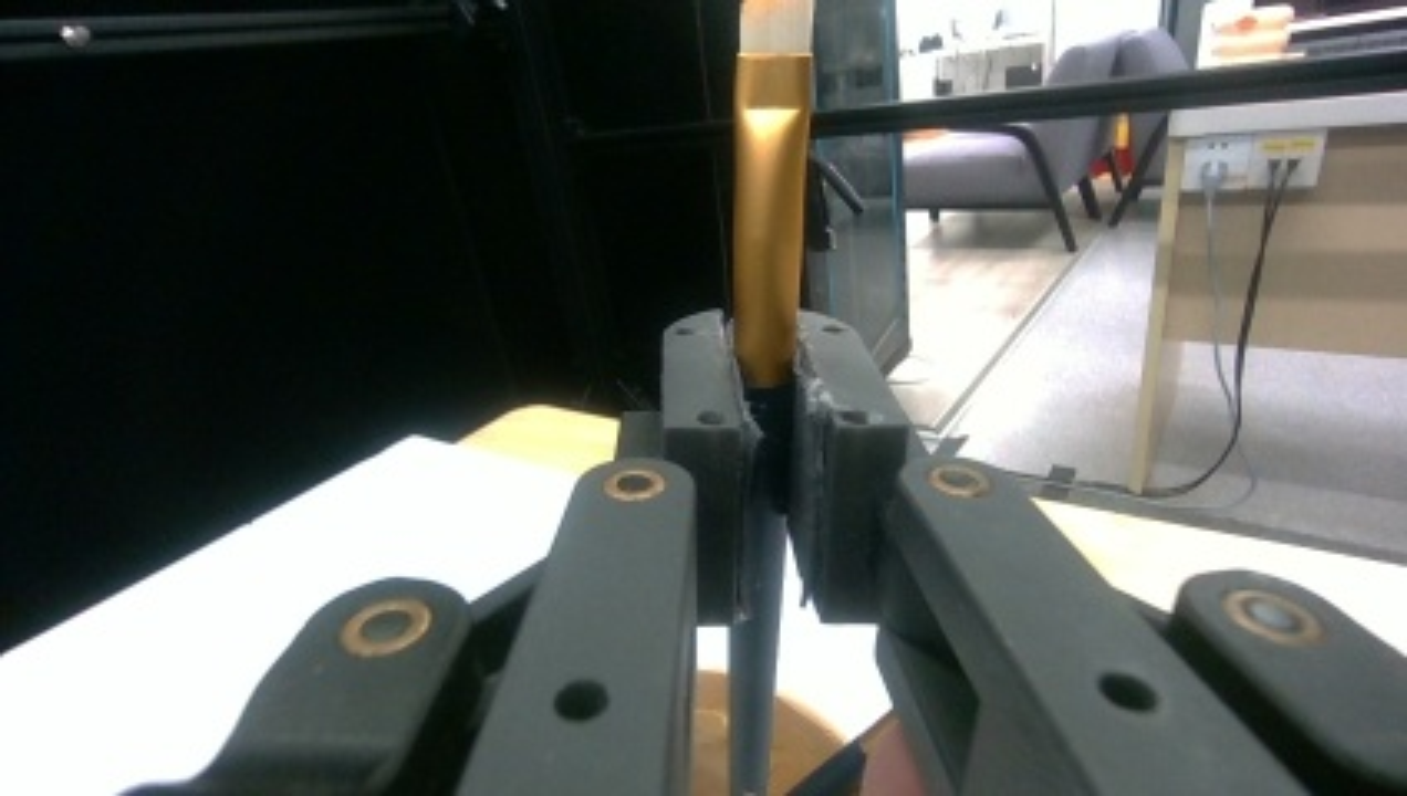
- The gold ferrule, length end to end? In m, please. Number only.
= 0.047
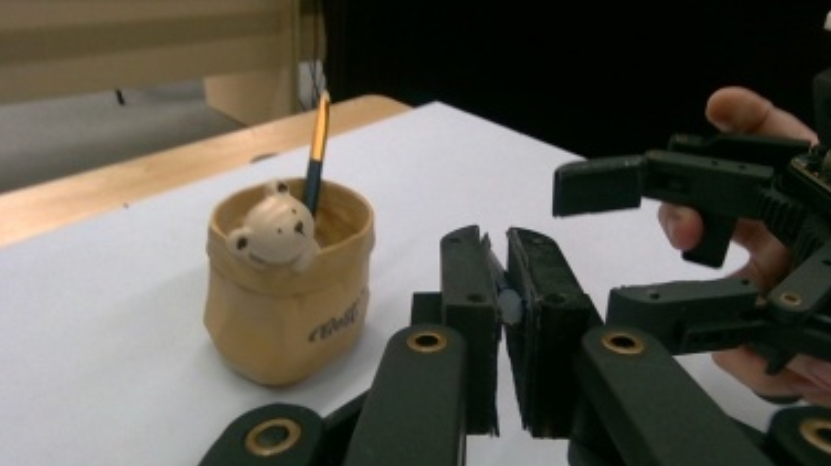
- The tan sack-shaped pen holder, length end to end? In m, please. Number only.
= 0.103
